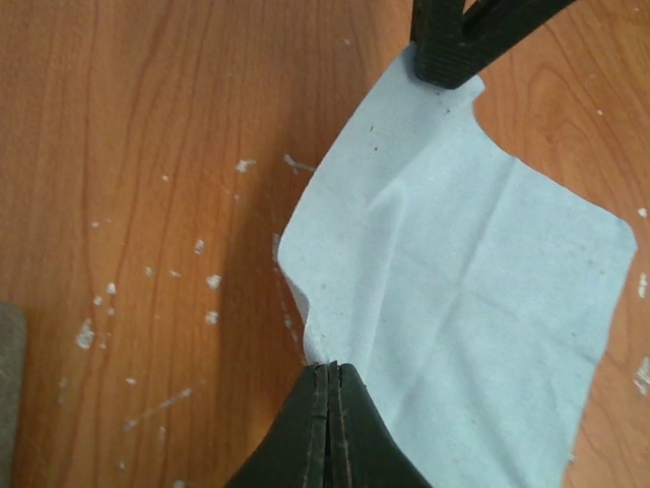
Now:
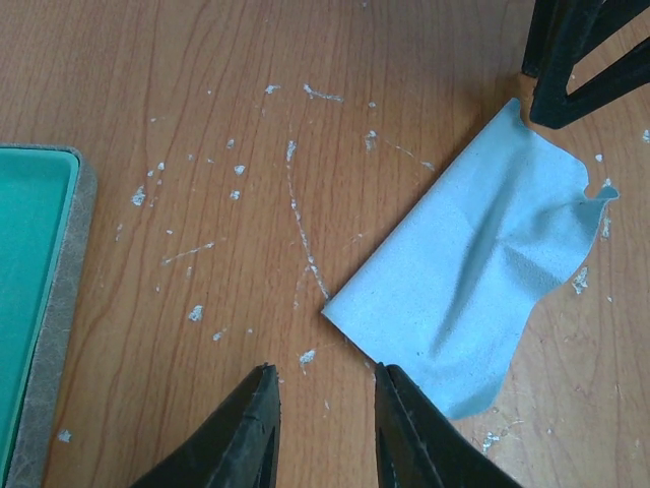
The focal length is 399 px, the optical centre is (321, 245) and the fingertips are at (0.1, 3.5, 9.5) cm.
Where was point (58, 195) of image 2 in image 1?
out of view
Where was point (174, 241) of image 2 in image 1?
[138, 394]
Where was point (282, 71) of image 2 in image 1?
[256, 140]
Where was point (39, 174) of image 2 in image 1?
out of view
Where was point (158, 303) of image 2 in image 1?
[125, 485]
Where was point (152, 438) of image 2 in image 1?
out of view
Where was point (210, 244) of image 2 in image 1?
[187, 391]
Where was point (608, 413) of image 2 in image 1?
out of view
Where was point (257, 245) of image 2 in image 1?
[247, 385]
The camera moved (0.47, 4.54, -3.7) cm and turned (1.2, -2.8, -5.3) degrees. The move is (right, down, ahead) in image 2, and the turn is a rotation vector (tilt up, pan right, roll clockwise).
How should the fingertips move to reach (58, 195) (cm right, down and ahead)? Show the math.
Same point in image 1: out of view, so can't triangulate
Depth by eye ≈ 16.0 cm
Right of the camera ≈ -10.7 cm
Down from the camera ≈ -2.0 cm
From the fingertips = (right, down, depth) - fingertips = (-10.7, -2.0, 16.0) - (0.1, 3.5, 9.5) = (-10.8, -5.5, 6.5) cm
Between the fingers? no
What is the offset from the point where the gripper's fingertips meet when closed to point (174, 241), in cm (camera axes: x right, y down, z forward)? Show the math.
Same point in image 1: (138, 394)
Lens distortion: small
Without the rotation = (138, 394) rotated by (-1.2, 2.8, 5.3) degrees = (147, 384)
Disparity in y = 384 - 241 = 143 px
Pixels from centre = 384 - 245 = 139 px
Depth = (focal length * move down - pixels from centre * move ahead) / disparity = (399 * 4.54 - 139 * (-3.7)) / 143 = (1811.46 - (-514.3)) / 143 = 2325.76 / 143 = 16.3 cm
Right of the camera = (x - centre x) * depth / focal length = (174 - 321) * 16.3 / 399 = -6.0 cm
Down from the camera = (y - centre y) * depth / focal length = (241 - 245) * 16.3 / 399 = -0.2 cm
From the fingertips = (right, down, depth) - fingertips = (-6.0, -0.2, 16.3) - (0.1, 3.5, 9.5) = (-6.1, -3.7, 6.8) cm
Between the fingers? no
